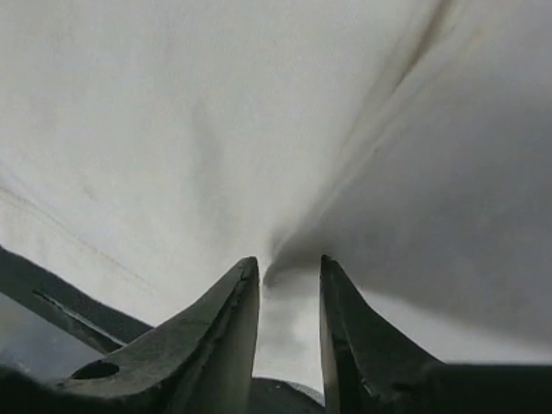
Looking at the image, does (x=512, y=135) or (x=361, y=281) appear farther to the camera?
(x=361, y=281)

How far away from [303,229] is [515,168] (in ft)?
0.19

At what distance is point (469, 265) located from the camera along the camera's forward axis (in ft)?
0.44

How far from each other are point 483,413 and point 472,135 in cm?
8.4

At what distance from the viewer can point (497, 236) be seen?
12.3cm

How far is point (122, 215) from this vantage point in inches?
7.45

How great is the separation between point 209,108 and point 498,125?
69mm

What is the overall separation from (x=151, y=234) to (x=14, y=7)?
80 millimetres

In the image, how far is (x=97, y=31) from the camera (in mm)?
135

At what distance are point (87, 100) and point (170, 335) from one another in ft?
0.29

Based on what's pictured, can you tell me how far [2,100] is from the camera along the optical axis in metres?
0.18

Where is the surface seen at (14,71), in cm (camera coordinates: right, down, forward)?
(-7.7, -4.0, 16.3)

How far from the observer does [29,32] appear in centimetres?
14.7

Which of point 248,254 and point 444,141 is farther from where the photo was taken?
point 248,254

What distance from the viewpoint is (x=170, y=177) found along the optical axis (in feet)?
0.53

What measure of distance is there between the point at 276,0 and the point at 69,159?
10.4 centimetres

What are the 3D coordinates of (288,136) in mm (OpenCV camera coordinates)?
(3, -17, 130)

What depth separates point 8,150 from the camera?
19.4cm

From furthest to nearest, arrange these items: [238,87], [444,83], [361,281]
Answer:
[361,281], [238,87], [444,83]

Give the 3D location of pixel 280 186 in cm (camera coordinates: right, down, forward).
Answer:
(0.1, -0.5, 14.3)

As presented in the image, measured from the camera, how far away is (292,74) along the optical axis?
0.12 metres

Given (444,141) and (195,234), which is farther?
(195,234)

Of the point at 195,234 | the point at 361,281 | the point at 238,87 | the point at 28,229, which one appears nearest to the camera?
the point at 238,87
